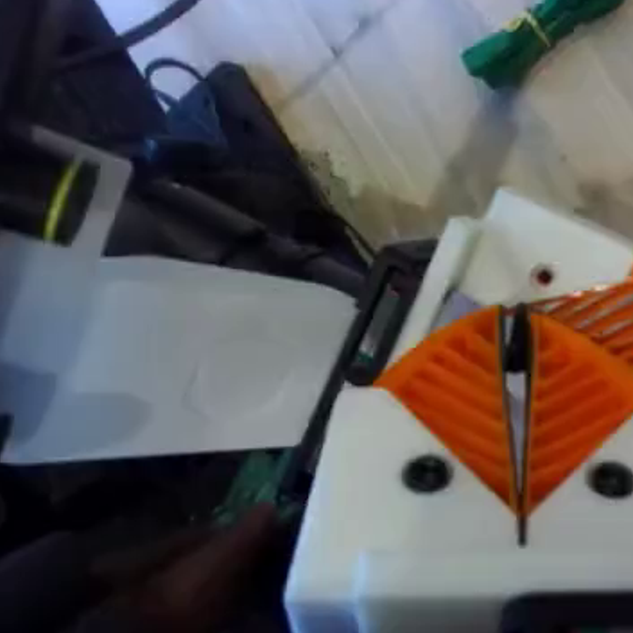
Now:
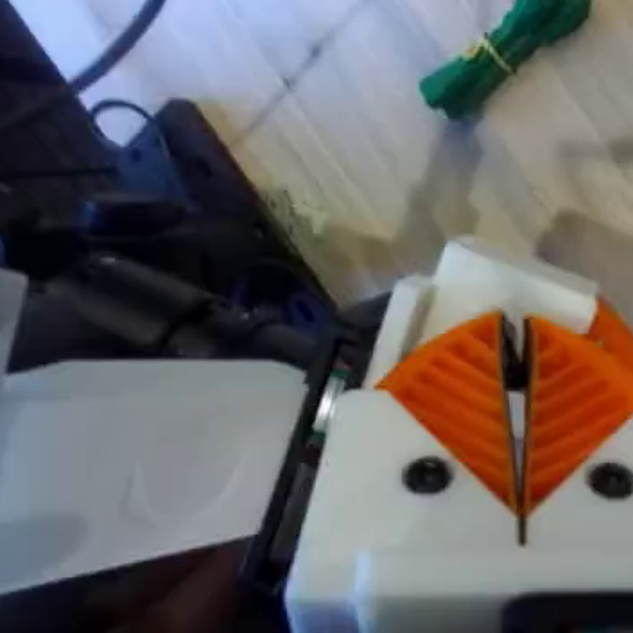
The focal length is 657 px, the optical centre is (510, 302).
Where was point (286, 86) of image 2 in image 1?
[334, 56]
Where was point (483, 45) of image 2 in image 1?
[526, 18]
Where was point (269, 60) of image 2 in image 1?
[320, 30]
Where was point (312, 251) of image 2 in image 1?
[349, 211]
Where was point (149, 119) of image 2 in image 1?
[200, 79]
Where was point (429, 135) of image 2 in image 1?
[469, 105]
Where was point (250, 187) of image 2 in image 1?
[291, 147]
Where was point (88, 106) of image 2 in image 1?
[141, 62]
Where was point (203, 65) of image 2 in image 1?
[254, 33]
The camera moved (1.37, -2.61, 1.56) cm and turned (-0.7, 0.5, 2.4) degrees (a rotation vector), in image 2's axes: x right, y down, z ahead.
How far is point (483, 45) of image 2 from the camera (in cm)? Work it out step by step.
Match in image 1: (526, 18)
Lens distortion: small
With the camera's turn undone = (526, 18) rotated by (0.7, -0.5, -2.4) degrees = (508, 8)
Disparity in y = 8 − 45 = -37 px
Pixels from centre = 8 − 302 = -294 px
Depth = (focal length × move down − pixels from centre × move ahead) ÷ disparity = (657 × (-2.61) − (-294) × 1.56) ÷ (-37) = (-1714.77 − (-458.64)) ÷ (-37) = -1256.13 ÷ (-37) = 33.9 cm
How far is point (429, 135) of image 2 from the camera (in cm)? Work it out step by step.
Match in image 1: (469, 105)
Lens distortion: small
With the camera's turn undone = (469, 105) rotated by (0.7, -0.5, -2.4) degrees = (455, 98)
Disparity in y = 98 − 135 = -37 px
Pixels from centre = 98 − 302 = -204 px
Depth = (focal length × move down − pixels from centre × move ahead) ÷ disparity = (657 × (-2.61) − (-204) × 1.56) ÷ (-37) = (-1714.77 − (-318.24)) ÷ (-37) = -1396.53 ÷ (-37) = 37.7 cm
